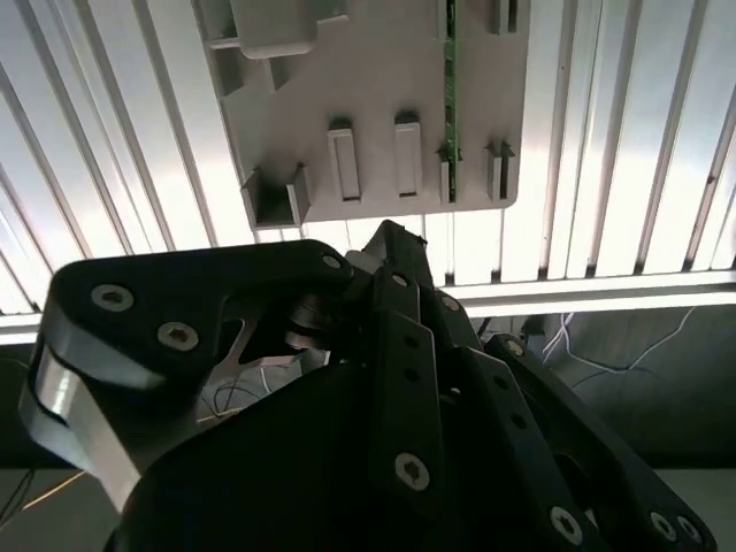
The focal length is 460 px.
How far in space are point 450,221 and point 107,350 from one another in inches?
12.85

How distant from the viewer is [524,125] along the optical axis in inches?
12.84

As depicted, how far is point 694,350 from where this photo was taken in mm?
1486

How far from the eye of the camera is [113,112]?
0.334 metres

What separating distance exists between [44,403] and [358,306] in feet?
0.223

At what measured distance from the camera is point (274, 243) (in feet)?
0.364

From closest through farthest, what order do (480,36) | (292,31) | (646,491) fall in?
(646,491) → (292,31) → (480,36)

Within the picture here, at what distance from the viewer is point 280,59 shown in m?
0.291

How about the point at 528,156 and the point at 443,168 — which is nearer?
the point at 443,168

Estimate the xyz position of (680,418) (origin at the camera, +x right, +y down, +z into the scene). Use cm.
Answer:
(115.6, 53.6, 165.8)

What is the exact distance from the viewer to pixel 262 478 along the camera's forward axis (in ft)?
0.205

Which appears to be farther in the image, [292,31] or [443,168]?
[443,168]

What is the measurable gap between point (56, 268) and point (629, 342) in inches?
62.19

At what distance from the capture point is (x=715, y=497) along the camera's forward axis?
1.750 m

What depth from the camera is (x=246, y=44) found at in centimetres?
17.6

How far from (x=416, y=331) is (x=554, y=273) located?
327 mm

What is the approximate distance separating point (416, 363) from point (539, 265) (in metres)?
0.333

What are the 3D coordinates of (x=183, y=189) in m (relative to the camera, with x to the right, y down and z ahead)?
(-0.147, -0.067, 0.365)

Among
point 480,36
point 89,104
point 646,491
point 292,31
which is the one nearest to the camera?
point 646,491

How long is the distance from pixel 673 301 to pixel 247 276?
0.422 m

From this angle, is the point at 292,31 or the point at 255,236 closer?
the point at 292,31

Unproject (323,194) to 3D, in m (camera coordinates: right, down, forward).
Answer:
(-0.033, -0.060, 0.354)

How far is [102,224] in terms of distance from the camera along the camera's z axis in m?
0.385
